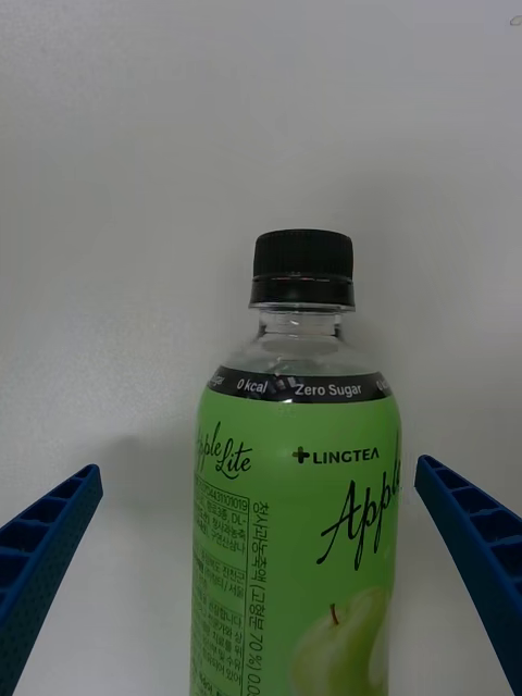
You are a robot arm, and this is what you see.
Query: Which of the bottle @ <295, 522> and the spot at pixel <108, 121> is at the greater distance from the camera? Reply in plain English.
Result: Measured from the camera, the farther of the bottle @ <295, 522> and the spot at pixel <108, 121> is the spot at pixel <108, 121>.
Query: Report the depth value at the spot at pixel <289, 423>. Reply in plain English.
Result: The spot at pixel <289, 423> is at a depth of 10.5 centimetres.
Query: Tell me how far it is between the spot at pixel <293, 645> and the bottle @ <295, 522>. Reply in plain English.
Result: The real-world distance between the spot at pixel <293, 645> and the bottle @ <295, 522> is approximately 3.2 centimetres.
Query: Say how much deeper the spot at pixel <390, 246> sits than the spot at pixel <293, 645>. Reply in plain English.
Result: The depth gap between the spot at pixel <293, 645> and the farther spot at pixel <390, 246> is 6.2 centimetres.
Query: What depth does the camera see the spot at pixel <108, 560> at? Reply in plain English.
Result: The spot at pixel <108, 560> appears at a camera distance of 16.3 centimetres.
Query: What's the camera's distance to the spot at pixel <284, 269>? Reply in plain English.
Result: Along the camera's viewing axis, the spot at pixel <284, 269> is 12.1 centimetres out.
